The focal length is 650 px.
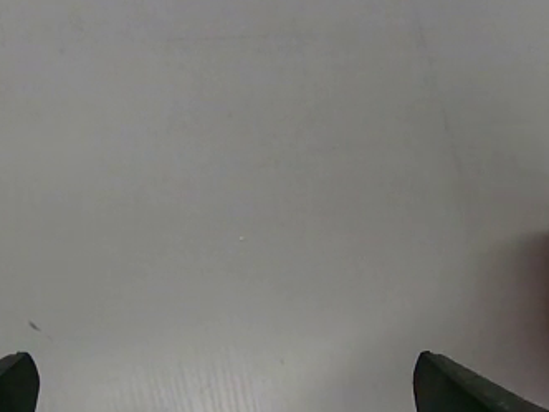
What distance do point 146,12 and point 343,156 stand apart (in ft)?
0.53

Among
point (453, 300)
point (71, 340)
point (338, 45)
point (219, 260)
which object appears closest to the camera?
point (71, 340)

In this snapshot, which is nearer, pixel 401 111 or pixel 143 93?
pixel 143 93

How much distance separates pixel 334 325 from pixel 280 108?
0.15 meters

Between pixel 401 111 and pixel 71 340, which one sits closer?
pixel 71 340

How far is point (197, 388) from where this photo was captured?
365mm

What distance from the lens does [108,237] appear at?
0.38 metres

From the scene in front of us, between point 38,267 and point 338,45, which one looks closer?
point 38,267

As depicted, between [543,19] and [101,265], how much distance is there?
399mm

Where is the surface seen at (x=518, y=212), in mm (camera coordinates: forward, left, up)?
(476, -173, -6)

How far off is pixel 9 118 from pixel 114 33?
0.295ft

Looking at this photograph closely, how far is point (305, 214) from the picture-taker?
424mm

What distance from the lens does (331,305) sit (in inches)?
16.04

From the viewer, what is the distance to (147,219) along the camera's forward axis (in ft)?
1.28

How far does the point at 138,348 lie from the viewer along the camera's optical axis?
363mm

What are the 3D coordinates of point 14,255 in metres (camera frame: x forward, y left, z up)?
(0.360, 0.149, -0.028)

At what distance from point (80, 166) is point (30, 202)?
0.04 metres

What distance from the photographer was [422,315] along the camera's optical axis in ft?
1.39

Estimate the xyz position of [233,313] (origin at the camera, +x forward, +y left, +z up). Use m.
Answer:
(0.387, 0.025, -0.065)

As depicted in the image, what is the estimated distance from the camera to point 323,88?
0.46 meters

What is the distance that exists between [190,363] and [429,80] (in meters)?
0.27

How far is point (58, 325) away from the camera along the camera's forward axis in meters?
0.35

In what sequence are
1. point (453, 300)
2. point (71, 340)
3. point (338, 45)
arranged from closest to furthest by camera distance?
1. point (71, 340)
2. point (453, 300)
3. point (338, 45)
